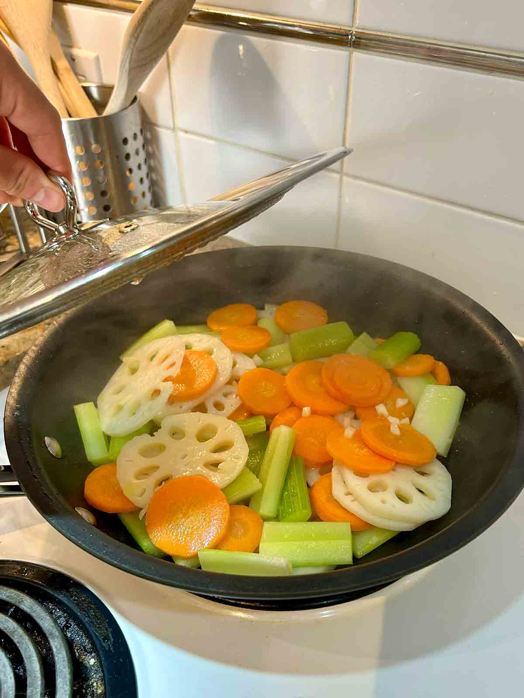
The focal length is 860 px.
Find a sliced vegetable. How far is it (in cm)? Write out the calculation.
Location: (273, 473)
Endpoints: (262, 518), (285, 426)
Apparent span = √((285 - 262)² + (518 - 426)²) = 95 px
Real span ≈ 5.3 cm
Depth = focal length × real span / apparent span = 860 × 5.3 / 95 = 48.0 cm
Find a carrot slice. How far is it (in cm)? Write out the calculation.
Location: (187, 516)
Endpoints: (151, 539), (222, 492)
Apparent span = √((222 - 151)² + (539 - 492)²) = 85 px
Real span ≈ 4.4 cm
Depth = focal length × real span / apparent span = 860 × 4.4 / 85 = 44.5 cm
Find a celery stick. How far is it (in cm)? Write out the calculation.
Location: (243, 563)
Endpoints: (199, 558), (291, 569)
Apparent span = √((291 - 199)² + (569 - 558)²) = 93 px
Real span ≈ 4.6 cm
Depth = focal length × real span / apparent span = 860 × 4.6 / 93 = 42.5 cm
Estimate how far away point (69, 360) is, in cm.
51.8
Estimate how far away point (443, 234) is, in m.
0.535
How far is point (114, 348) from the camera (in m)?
0.565
